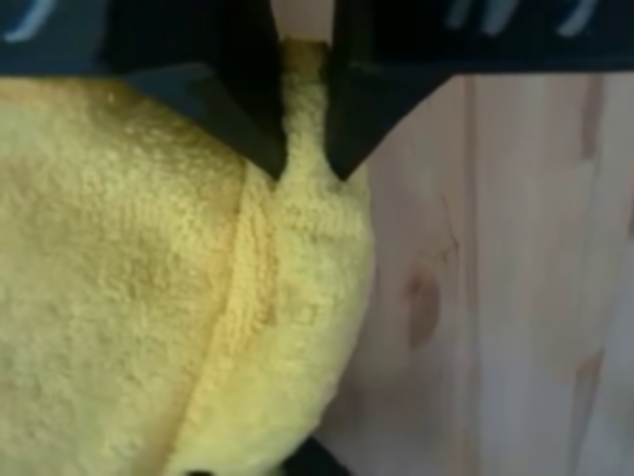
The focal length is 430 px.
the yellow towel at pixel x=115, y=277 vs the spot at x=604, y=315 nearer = the yellow towel at pixel x=115, y=277
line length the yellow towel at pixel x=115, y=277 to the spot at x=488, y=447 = 16.3cm
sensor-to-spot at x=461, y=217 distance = 13.6cm
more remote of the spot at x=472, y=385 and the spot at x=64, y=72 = the spot at x=472, y=385
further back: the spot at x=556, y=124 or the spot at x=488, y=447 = the spot at x=488, y=447
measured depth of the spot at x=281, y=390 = 11.2cm
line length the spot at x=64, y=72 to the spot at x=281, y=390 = 9.3cm
